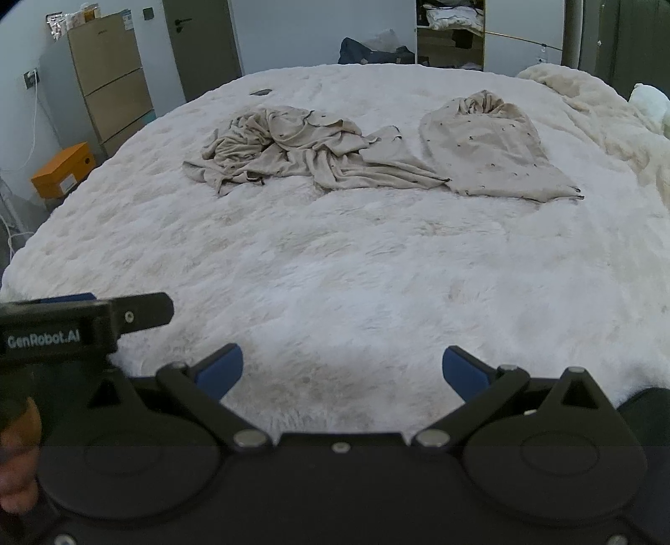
Between the spot at pixel (535, 44) and the spot at pixel (115, 100), the one lying at greater depth is the spot at pixel (535, 44).
The photo places the spot at pixel (467, 65) at a depth of 1.5m.
A straight line from the spot at pixel (359, 44) to the spot at pixel (438, 51) would be 0.5m long.
The actual distance between the spot at pixel (535, 44) and the spot at pixel (467, 65) is close to 0.5m.
Between the spot at pixel (115, 100) and the spot at pixel (429, 44), the distance is 1.8m.
The photo places the spot at pixel (429, 44) at a depth of 1.5m.
